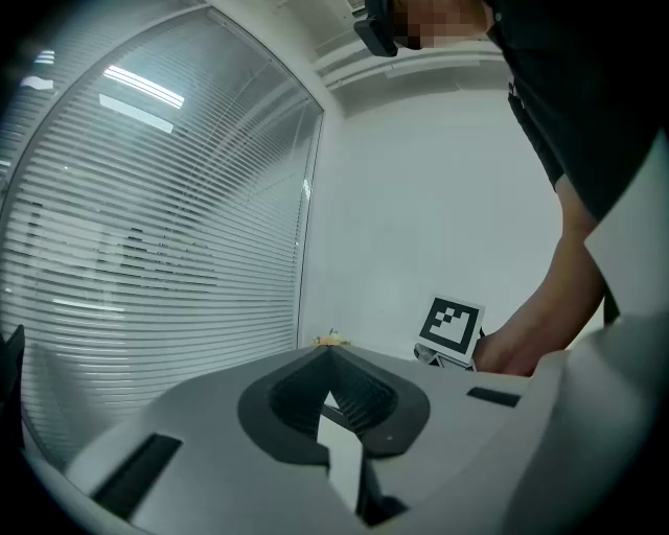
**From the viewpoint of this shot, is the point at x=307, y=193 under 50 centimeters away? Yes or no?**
No.

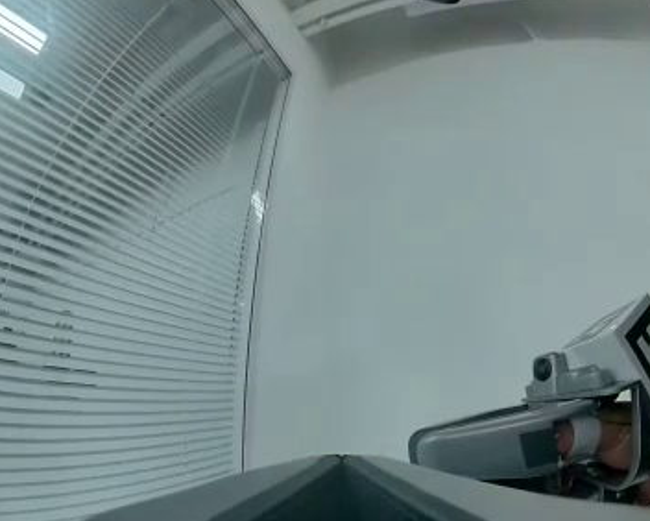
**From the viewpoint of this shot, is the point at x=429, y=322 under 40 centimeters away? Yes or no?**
No.

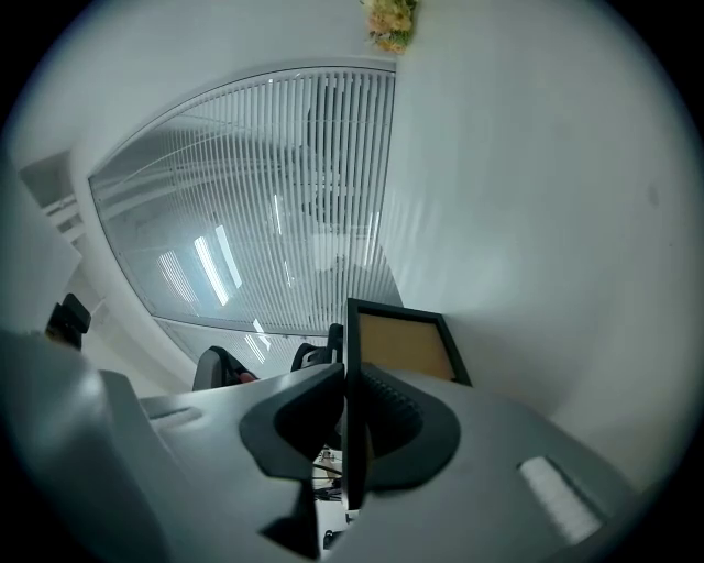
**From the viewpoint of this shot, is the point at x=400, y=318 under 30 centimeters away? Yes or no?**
Yes.

